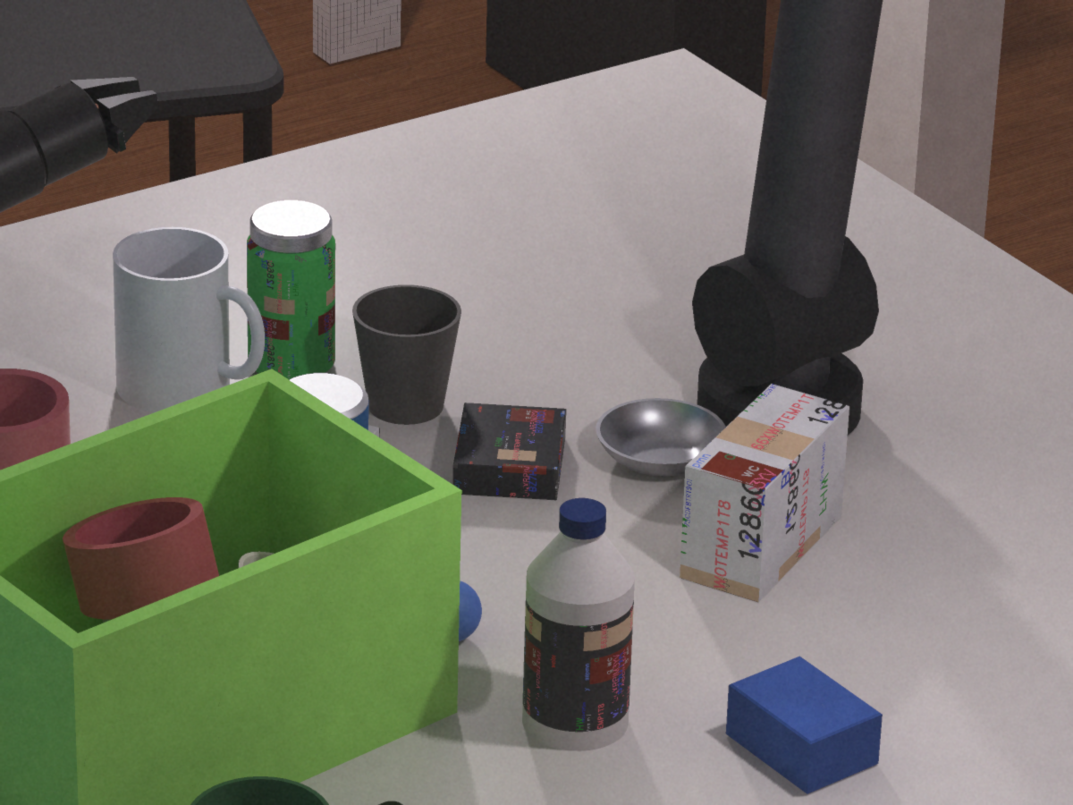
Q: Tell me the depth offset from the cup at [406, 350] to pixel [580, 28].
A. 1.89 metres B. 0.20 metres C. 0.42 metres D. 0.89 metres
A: A
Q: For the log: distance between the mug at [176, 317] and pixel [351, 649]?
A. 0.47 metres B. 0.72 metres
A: A
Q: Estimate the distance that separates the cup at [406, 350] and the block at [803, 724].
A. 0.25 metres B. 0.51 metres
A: B
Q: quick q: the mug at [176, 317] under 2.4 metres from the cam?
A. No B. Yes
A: A
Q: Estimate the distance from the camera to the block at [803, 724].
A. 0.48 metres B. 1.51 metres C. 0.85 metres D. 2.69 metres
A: D
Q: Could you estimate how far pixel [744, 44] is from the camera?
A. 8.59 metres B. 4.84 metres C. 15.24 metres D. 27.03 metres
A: B
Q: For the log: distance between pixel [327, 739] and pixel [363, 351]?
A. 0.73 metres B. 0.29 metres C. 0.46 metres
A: C
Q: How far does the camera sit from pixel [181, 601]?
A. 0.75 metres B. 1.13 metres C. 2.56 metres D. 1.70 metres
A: C
